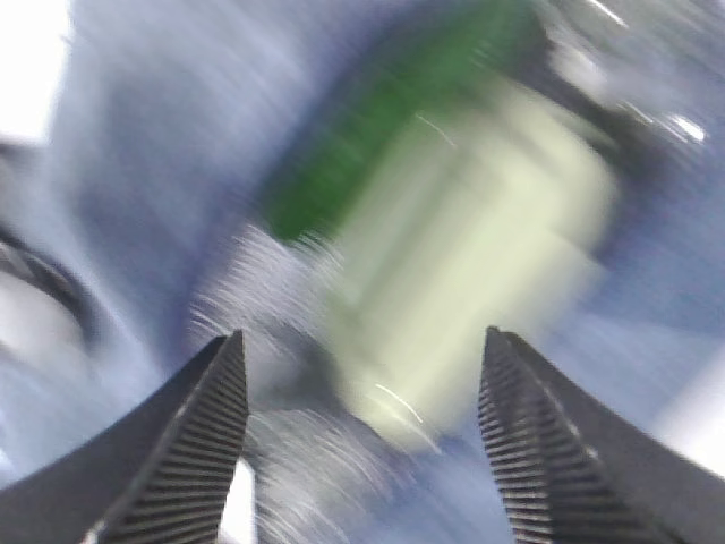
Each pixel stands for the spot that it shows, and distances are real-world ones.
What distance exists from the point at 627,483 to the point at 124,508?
0.190ft

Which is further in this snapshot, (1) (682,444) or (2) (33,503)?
(1) (682,444)

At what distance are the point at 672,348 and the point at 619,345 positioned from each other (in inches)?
0.78

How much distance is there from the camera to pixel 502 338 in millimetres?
111

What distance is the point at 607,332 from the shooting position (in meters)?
0.222

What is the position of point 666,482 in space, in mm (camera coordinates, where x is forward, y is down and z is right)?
(67, 28, 36)

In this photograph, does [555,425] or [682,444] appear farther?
[682,444]

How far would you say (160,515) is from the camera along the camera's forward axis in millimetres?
73

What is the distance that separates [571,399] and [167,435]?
6.1cm

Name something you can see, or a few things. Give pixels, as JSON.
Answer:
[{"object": "dark green cucumber", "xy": [395, 126]}, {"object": "lunch box", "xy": [475, 248]}]

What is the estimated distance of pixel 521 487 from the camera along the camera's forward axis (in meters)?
0.096

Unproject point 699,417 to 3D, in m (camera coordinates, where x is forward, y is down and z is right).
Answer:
(0.195, 0.058, 0.116)

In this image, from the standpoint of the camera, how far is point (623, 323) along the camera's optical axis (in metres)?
0.218

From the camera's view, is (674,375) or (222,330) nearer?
(674,375)

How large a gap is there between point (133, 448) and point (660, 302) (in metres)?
0.193

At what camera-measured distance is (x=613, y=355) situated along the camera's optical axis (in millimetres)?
220

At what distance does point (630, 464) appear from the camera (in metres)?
0.071

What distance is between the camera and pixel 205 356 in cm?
10.3
